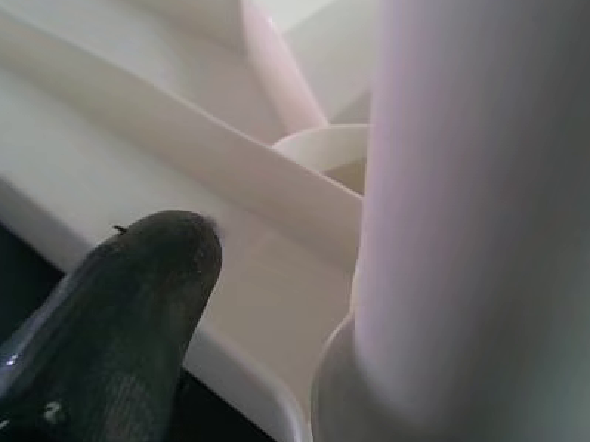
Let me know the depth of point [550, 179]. Roughly 4.8 centimeters
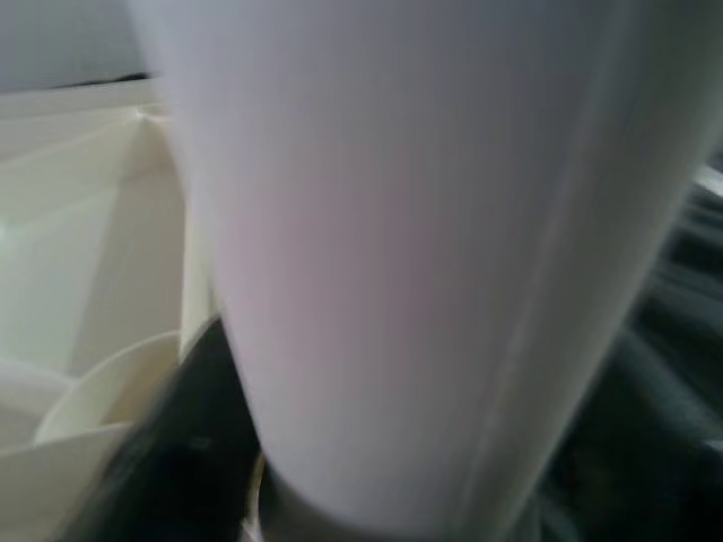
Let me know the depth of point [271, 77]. Roughly 4.9 centimeters
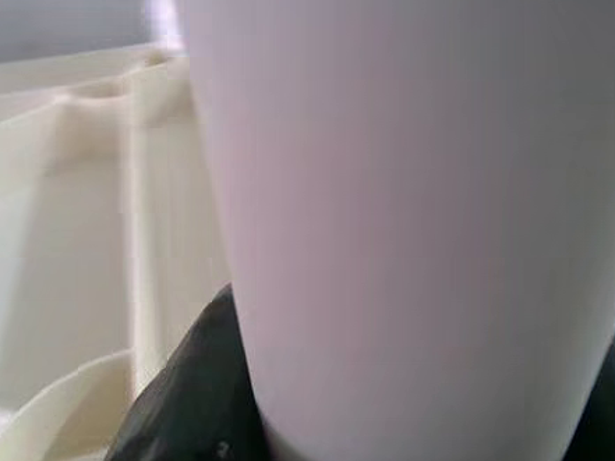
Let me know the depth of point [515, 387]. Roughly 5.1 centimeters
